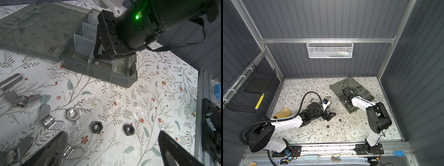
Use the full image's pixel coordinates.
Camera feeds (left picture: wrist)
**Question:** Please tell me the depth of the black nuts near column 97, row 127 as seen from the camera. Reply in plain English.
**Answer:** Roughly 20.1 cm.

**Question:** What is the depth value of the surface at column 103, row 28? Reply in plain English.
**Answer:** 15.1 cm from the camera.

**Question:** Tell me the distance from the camera to the surface at column 120, row 68. Reply in plain English.
**Answer:** Roughly 31.9 cm.

**Question:** am i right that the silver hex nut near column 72, row 114 is further from camera than the organizer case near column 101, row 75
**Answer:** Nope

**Question:** Say the depth of the silver bolt near column 5, row 84. Reply in plain English.
**Answer:** 18.2 cm from the camera.

